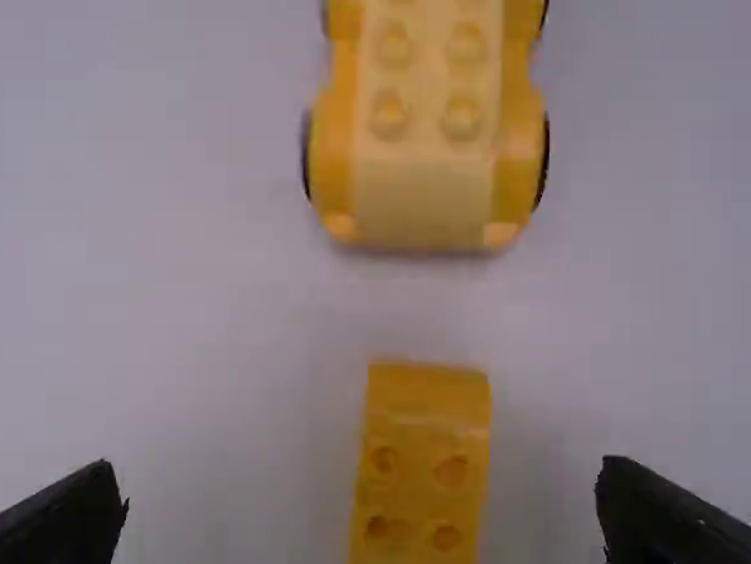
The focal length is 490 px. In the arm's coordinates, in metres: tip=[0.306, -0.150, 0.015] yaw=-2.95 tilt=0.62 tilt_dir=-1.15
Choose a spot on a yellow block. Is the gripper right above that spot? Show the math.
Yellow block: at (420, 485)
Going straight down, the gripper lands at: (378, 464)
Gap right in the image: about 0.009 m
Gap up in the image: about -0.004 m
Image right, in the arm's axes = (cos(yaw), sin(yaw)) = (cos(-2.95), sin(-2.95)) = (-0.982, -0.190)
Image up, in the arm's axes = (-sin(yaw), cos(yaw)) = (0.190, -0.982)
Move = gap right * image right + gap up * image up = 0.009 * (-0.982, -0.190) + (-0.004) * (0.190, -0.982) = (-0.010, 0.002) m
Goal = tip + move = (0.306, -0.150) + (-0.010, 0.002) = (0.296, -0.148) m
Distance to move = sqrt((-0.010)^2 + 0.002^2) = 0.010 m
Lined up (within 0.02 m)? 0.010 < 0.02, so yes
